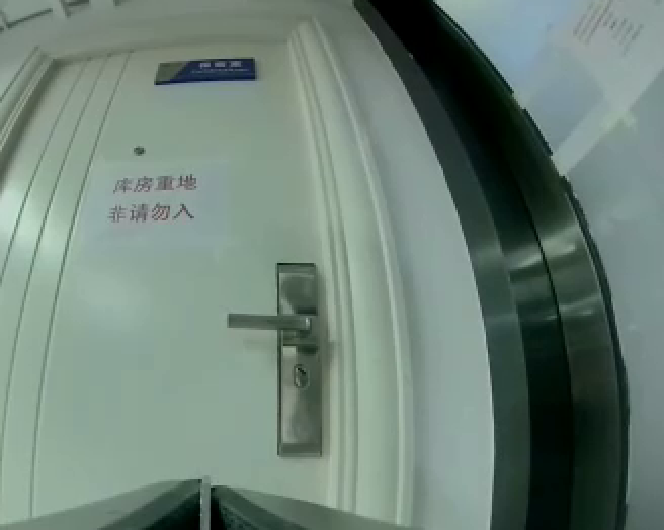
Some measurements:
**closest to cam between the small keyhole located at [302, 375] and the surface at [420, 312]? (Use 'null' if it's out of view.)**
small keyhole located at [302, 375]

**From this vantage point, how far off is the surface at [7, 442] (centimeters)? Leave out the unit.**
26.7

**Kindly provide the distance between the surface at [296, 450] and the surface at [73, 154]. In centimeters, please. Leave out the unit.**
85.4

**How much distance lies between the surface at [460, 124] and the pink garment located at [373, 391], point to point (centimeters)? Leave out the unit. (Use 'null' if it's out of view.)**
null

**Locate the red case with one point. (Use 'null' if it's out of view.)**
null

